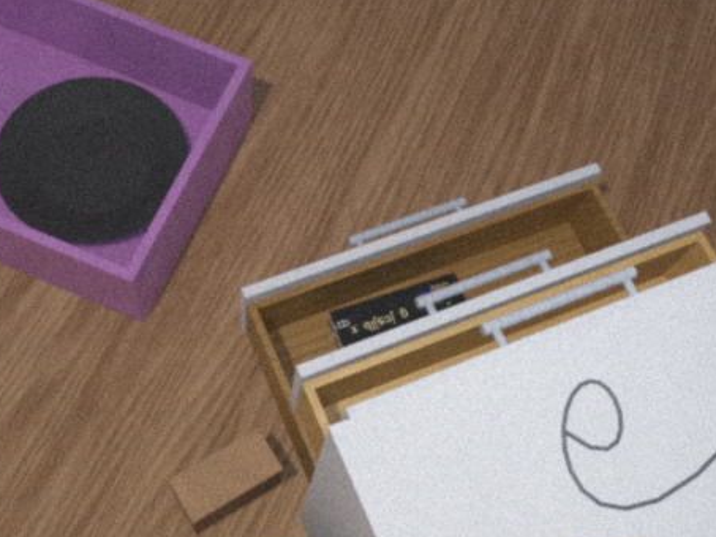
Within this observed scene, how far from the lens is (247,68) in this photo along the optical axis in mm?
1092

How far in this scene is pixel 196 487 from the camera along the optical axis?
0.938 m

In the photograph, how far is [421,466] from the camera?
2.174ft

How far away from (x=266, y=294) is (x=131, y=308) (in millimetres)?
165

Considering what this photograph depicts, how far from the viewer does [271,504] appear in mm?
1014

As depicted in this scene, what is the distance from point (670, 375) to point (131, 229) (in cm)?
63.6

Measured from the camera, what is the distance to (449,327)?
2.881ft

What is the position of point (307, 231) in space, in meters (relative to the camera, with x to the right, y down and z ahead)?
(-0.061, -0.044, 1.150)

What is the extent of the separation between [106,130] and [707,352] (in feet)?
2.489

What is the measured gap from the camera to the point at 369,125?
48.04 inches

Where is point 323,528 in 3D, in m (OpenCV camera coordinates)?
(-0.032, 0.238, 0.869)

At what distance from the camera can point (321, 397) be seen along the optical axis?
0.880 metres

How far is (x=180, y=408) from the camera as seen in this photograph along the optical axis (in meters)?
1.045

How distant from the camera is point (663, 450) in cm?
68.7

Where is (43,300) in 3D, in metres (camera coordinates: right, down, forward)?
(-0.357, 0.037, 1.078)
